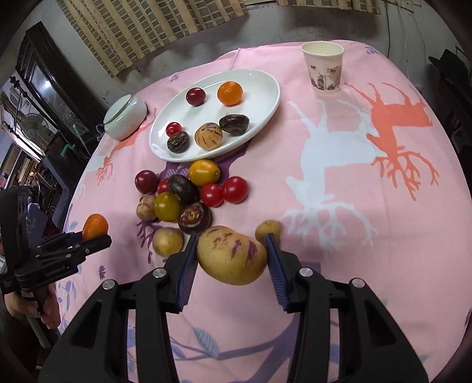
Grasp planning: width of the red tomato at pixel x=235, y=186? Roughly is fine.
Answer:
3cm, roughly.
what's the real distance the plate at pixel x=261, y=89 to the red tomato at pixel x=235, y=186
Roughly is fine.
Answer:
Best guess: 21cm.
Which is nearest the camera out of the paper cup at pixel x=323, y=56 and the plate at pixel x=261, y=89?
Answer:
The nearer one is the paper cup.
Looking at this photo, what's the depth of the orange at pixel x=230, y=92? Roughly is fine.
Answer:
Roughly 28cm from the viewpoint.
